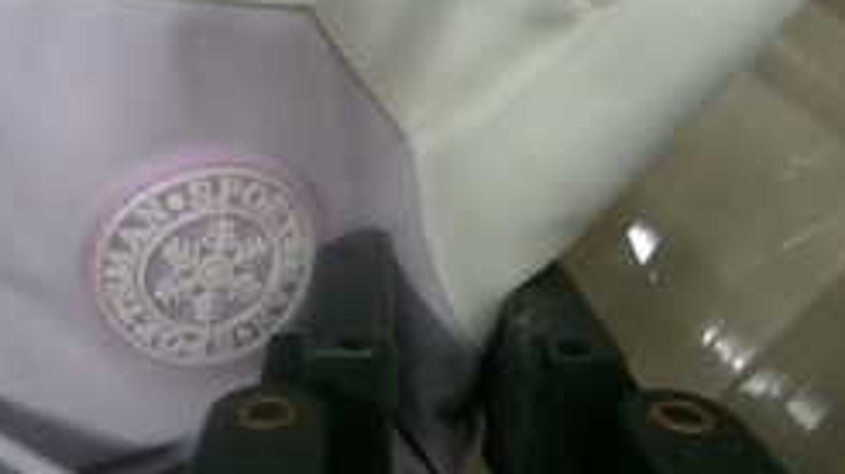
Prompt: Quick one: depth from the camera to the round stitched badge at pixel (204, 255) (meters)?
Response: 0.085 m

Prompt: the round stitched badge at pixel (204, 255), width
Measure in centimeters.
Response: 2.4 cm

